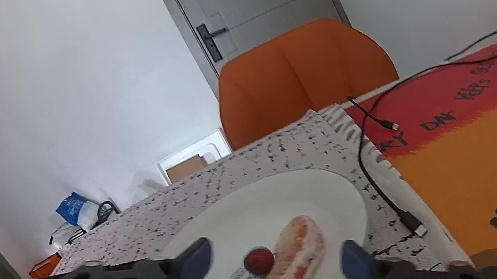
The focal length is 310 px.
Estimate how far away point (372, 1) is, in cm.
115.0
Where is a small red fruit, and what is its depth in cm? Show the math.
Pixel: (259, 260)
Endpoints: (249, 273), (269, 250)
Size in the image = √((269 - 249)² + (273 - 250)²) = 30 px
Actual size ≈ 2.5 cm
Depth = focal length × actual size / size in the image = 310 × 2.5 / 30 = 25.8 cm
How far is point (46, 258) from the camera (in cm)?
202.0
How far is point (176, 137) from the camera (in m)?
1.767
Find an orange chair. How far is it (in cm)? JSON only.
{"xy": [302, 74], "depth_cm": 79.5}
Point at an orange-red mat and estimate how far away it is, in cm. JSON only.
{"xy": [489, 167], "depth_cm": 22.9}
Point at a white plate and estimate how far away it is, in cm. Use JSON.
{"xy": [226, 212], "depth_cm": 31.5}
